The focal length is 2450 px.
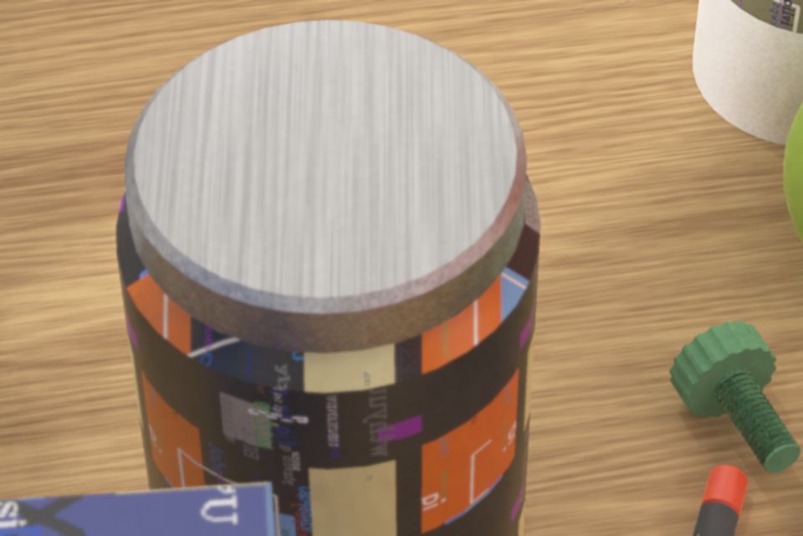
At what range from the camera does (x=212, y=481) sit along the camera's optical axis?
46.9 cm

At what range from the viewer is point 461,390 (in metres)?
0.451

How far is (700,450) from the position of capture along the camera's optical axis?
1.903 feet

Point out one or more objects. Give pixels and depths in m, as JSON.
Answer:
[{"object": "bolt", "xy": [735, 389], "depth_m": 0.572}]

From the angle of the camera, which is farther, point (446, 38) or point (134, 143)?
point (446, 38)

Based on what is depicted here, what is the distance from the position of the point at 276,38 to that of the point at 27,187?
18.5 cm

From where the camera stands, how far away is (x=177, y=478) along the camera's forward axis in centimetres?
48.0

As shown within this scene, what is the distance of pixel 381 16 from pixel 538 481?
16.4 centimetres

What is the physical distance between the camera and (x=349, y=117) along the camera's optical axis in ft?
1.491

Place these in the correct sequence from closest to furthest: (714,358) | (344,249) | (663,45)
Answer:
1. (344,249)
2. (714,358)
3. (663,45)

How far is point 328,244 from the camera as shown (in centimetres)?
43.4

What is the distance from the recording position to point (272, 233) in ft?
1.429

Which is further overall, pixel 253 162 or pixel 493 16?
pixel 493 16

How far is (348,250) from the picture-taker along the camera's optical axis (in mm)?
433

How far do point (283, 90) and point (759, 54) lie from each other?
0.668 ft

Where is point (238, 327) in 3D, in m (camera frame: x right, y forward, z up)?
(-0.029, 0.434, -0.011)

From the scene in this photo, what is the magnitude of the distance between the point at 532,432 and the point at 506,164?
150 millimetres

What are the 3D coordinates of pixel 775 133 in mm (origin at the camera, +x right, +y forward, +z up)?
(98, 644, 35)
